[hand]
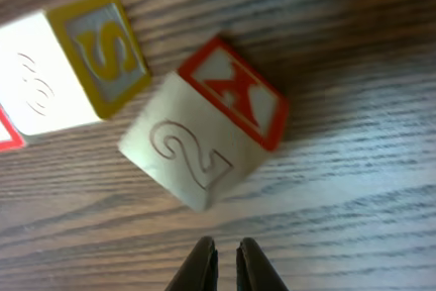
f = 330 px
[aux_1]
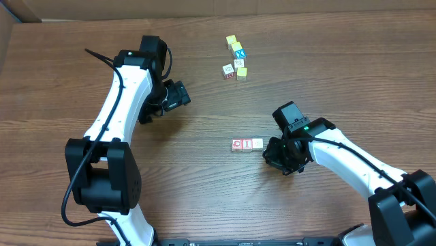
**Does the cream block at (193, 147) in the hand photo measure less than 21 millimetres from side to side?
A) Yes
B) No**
B)

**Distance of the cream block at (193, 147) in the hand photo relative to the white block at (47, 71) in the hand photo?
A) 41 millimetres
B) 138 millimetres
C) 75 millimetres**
A)

